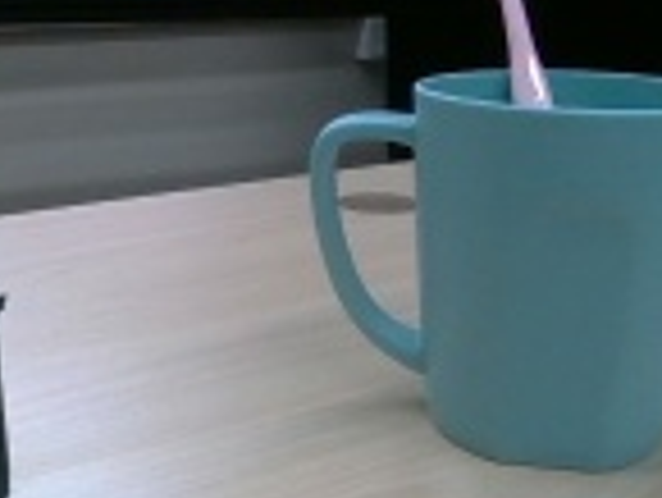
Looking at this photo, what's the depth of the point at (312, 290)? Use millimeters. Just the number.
421
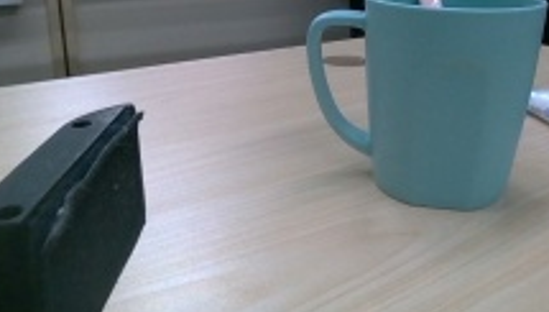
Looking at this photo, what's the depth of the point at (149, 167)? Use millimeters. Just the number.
327
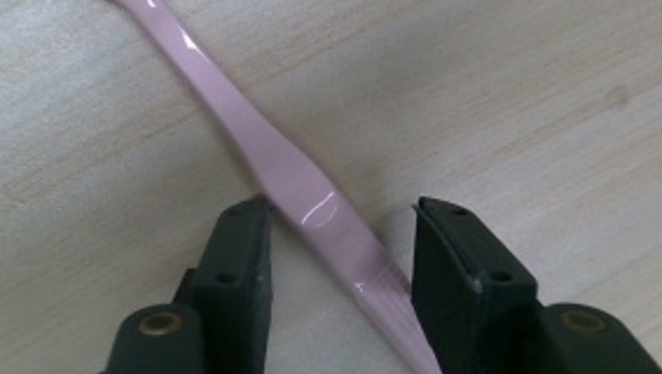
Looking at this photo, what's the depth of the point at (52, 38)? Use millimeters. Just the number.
91
